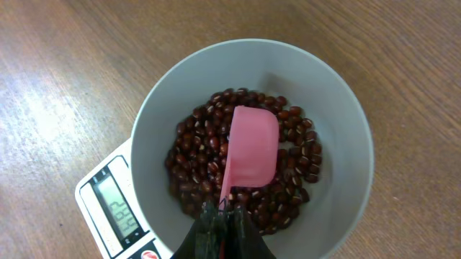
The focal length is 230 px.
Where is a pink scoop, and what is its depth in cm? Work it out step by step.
Position in the image: (253, 137)
Edges: (247, 186), (259, 108)
Size in the image = sqrt((259 - 247)^2 + (186 - 108)^2) = 79 px
Actual size ≈ 4.2 cm
Distance from the camera = focal length * actual size / size in the image = 230 * 4.2 / 79 = 12.2 cm
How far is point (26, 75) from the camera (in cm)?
26.5
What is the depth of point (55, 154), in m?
0.24
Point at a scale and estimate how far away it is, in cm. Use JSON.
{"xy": [127, 240], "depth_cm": 18.7}
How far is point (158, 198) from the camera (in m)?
0.13
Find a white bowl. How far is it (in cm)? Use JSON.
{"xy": [264, 65], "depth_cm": 14.1}
